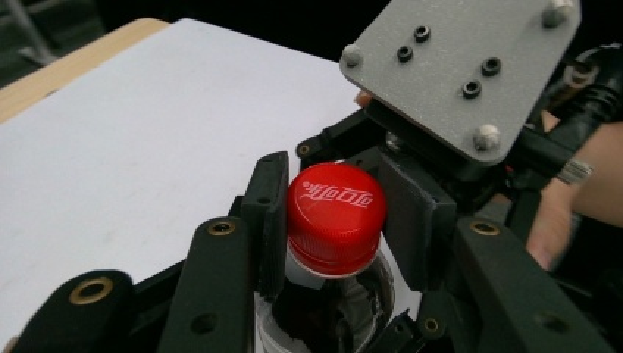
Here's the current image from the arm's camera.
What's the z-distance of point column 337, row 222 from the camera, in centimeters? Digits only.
9
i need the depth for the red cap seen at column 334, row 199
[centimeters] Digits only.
10
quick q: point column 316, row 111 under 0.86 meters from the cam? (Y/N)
Y.
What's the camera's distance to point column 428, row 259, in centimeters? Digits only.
8
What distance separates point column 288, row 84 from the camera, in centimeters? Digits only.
46
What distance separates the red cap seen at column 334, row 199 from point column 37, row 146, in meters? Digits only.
0.41
